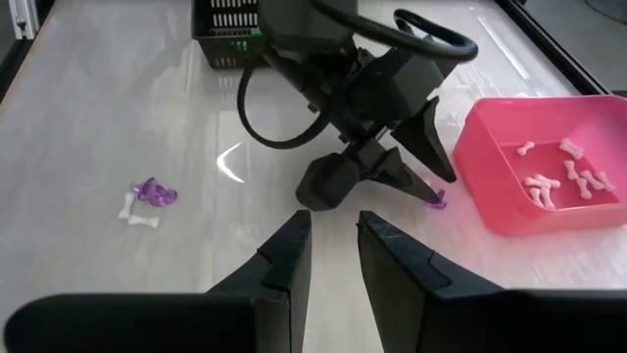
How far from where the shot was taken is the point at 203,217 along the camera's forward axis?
0.931 ft

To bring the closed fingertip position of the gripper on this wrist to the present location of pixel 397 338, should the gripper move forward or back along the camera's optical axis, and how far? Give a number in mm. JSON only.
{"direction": "back", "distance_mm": 34}

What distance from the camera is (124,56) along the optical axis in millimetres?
400

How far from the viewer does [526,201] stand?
251 millimetres

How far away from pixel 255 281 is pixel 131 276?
0.773ft

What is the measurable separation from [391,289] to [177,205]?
253 mm

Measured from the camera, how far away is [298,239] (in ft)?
0.270

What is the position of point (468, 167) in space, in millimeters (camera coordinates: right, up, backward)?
(159, 8, -324)

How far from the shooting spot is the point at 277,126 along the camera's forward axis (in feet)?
1.166

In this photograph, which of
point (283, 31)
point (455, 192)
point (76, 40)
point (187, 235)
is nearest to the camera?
point (283, 31)

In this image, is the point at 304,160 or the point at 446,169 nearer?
the point at 446,169

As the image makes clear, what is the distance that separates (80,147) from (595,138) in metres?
0.554

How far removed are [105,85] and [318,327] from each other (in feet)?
1.148

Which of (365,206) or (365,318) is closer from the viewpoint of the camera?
(365,318)

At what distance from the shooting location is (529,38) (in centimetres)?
52.0

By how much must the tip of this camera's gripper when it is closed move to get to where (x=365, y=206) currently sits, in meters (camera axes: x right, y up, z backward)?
(0.041, -0.012, -0.198)

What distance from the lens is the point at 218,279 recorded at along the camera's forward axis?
0.254 m

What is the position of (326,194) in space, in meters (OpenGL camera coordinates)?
(0.011, -0.015, -0.238)

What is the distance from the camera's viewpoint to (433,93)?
1.365 feet

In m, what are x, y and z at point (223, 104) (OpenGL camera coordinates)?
(-0.101, 0.081, -0.367)

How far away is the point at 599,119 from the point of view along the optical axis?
0.353m

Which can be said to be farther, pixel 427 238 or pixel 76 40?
pixel 76 40

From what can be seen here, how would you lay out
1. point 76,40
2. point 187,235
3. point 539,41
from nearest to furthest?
point 187,235 → point 76,40 → point 539,41

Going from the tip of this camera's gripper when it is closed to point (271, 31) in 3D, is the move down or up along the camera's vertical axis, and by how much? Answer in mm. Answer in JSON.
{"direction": "up", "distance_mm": 105}

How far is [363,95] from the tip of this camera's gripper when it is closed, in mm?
152

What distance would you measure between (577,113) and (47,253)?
530 mm

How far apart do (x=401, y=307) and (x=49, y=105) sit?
1.375 ft
